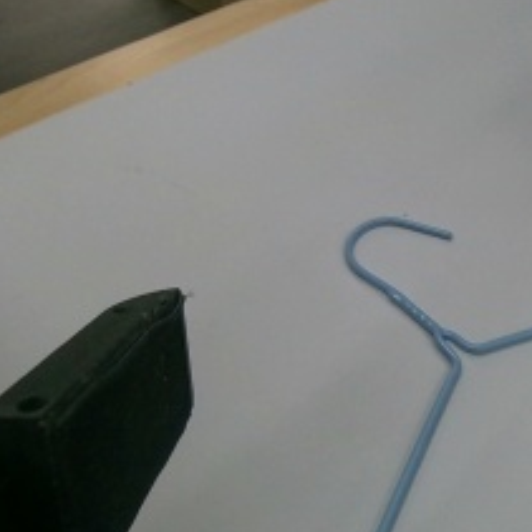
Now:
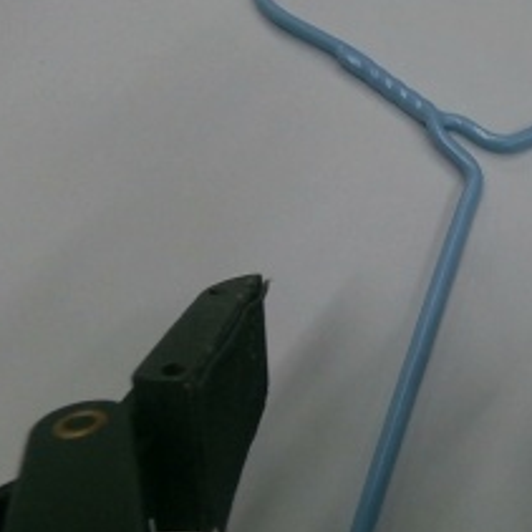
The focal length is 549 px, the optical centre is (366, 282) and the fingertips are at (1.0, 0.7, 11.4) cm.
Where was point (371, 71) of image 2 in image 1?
[406, 304]
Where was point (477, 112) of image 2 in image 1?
[464, 329]
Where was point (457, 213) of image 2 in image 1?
[445, 383]
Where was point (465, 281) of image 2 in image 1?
[446, 420]
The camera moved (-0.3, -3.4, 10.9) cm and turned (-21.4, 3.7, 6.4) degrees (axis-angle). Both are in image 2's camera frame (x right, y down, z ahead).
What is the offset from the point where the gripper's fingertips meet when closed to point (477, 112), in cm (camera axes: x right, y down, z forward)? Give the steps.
Same point in image 1: (464, 329)
Lens distortion: small
With the camera's turn undone = (464, 329) rotated by (21.4, -3.7, -6.4) degrees = (424, 110)
Shift in x = 424 - 477 = -53 px
Pixels from centre = 424 - 366 = 58 px
Depth = (focal length × move right - pixels from centre × move ahead) / shift = (549 × (-0.3) - 58 × 10.9) / (-53) = (-164.7 - 632.2) / (-53) = -796.9 / (-53) = 15.0 cm
Right of the camera = (x - centre x) × depth / focal length = (477 - 366) × 15.0 / 549 = 3.0 cm
Down from the camera = (y - centre y) × depth / focal length = (112 - 282) × 15.0 / 549 = -4.6 cm
From the fingertips = (right, down, depth) - fingertips = (3.0, -4.6, 15.0) - (1.0, 0.7, 11.4) = (2.0, -5.3, 3.6) cm
If I closed now, would that point be between the fingertips? no
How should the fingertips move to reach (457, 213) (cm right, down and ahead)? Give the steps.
Same point in image 1: (445, 383)
Lens distortion: small
With the camera's turn undone = (445, 383) rotated by (21.4, -3.7, -6.4) degrees = (408, 168)
Shift in x = 408 - 457 = -49 px
Pixels from centre = 408 - 366 = 42 px
Depth = (focal length × move right - pixels from centre × move ahead) / shift = (549 × (-0.3) - 42 × 10.9) / (-49) = (-164.7 - 457.8) / (-49) = -622.5 / (-49) = 12.7 cm
Right of the camera = (x - centre x) × depth / focal length = (457 - 366) × 12.7 / 549 = 2.1 cm
Down from the camera = (y - centre y) × depth / focal length = (213 - 282) × 12.7 / 549 = -1.6 cm
From the fingertips = (right, down, depth) - fingertips = (2.1, -1.6, 12.7) - (1.0, 0.7, 11.4) = (1.1, -2.3, 1.3) cm
If I closed now, would that point be between the fingertips? no
